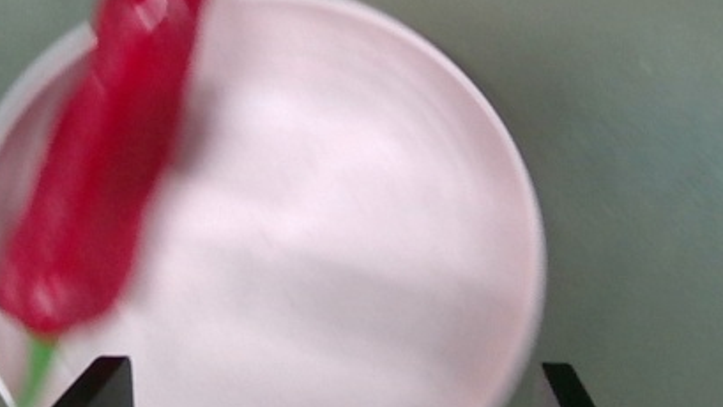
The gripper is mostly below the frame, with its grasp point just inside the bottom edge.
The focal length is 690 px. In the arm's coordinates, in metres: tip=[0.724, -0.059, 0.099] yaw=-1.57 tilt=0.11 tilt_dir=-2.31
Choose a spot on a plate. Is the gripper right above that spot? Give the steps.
Plate: pixel (338, 276)
Spot straight below the gripper: (329, 268)
Offset right in the image ≈ 0.003 m
Offset up in the image ≈ -0.003 m
Image right, in the arm's axes = (cos(yaw), sin(yaw)) = (cos(-1.57), sin(-1.57)) = (0.001, -1.000)
Image up, in the arm's axes = (-sin(yaw), cos(yaw)) = (1.000, 0.001)
Move = offset right * image right + offset up * image up = 0.003 * (0.001, -1.000) + (-0.003) * (1.000, 0.001) = (-0.003, -0.003) m
New position = tip + move = (0.724, -0.059) + (-0.003, -0.003) = (0.721, -0.062) m
Length of the move = sqrt((-0.003)^2 + (-0.003)^2) = 0.004 m
Lined up (within 0.02 m)? 0.004 < 0.02, so yes
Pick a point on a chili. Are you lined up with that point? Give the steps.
Chili: pixel (108, 161)
Spot straight below the gripper: (329, 268)
Offset right in the image ≈ -0.065 m
Offset up in the image ≈ 0.051 m
Image right, in the arm's axes = (cos(yaw), sin(yaw)) = (cos(-1.57), sin(-1.57)) = (0.001, -1.000)
Image up, in the arm's axes = (-sin(yaw), cos(yaw)) = (1.000, 0.001)
Move = offset right * image right + offset up * image up = -0.065 * (0.001, -1.000) + 0.051 * (1.000, 0.001) = (0.051, 0.065) m
New position = tip + move = (0.724, -0.059) + (0.051, 0.065) = (0.775, 0.006) m
Length of the move = sqrt(0.051^2 + 0.065^2) = 0.083 m
Lined up (within 0.02 m)? 0.083 >= 0.02, so no
